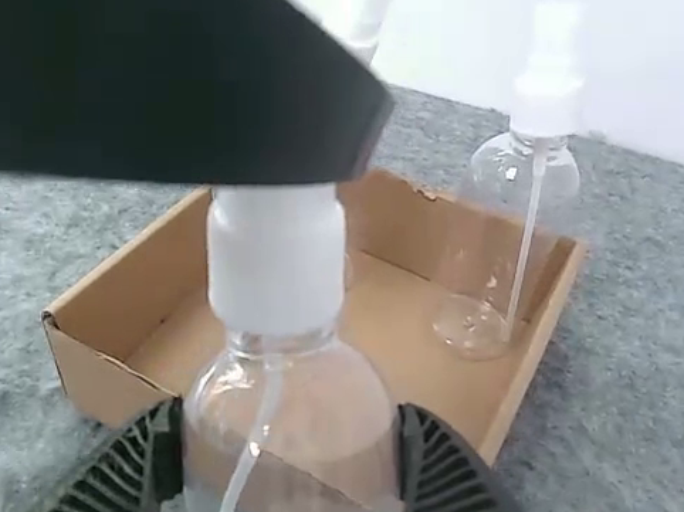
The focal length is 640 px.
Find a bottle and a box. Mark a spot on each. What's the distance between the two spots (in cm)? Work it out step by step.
Bottle: at (290, 417), depth ≈ 11.6 cm
Box: at (132, 332), depth ≈ 29.3 cm
Offset in the image plane ≈ 7.4 cm
Depth offset = 29.3 − 11.6 = 17.7 cm
Straight-line distance = √(offset in the image plane² + depth offset²) = √(7.4² + 17.7²) = 19.2 cm
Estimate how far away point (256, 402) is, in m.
0.116
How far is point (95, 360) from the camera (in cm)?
24.2
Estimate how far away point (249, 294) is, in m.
0.103
